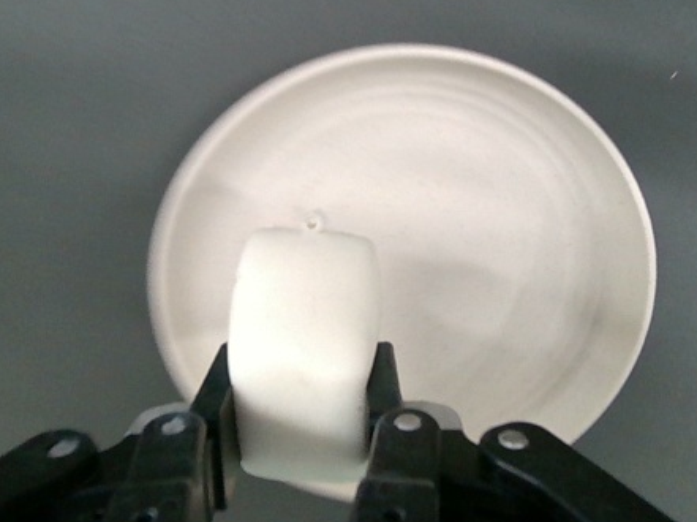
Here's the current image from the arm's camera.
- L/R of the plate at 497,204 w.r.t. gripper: Right.
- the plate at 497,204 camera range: 10.3 in.
